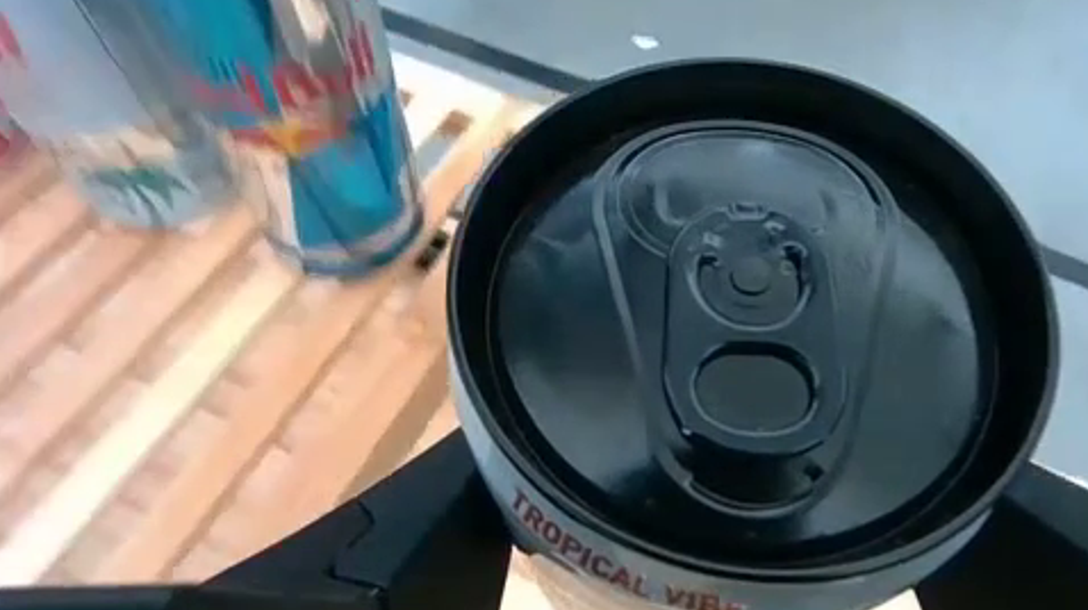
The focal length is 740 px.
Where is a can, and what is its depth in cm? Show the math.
Location: (754, 312)
Opposite edges: (626, 76), (873, 604)
Span in the image = √((873 − 626)² + (604 − 76)²) = 583 px
Actual span ≈ 6.3 cm
Distance from the camera = focal length × actual span ÷ span in the image = 740 × 6.3 ÷ 583 = 8.0 cm
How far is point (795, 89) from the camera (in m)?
0.088
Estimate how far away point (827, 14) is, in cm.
206.2
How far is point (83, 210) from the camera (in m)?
0.259
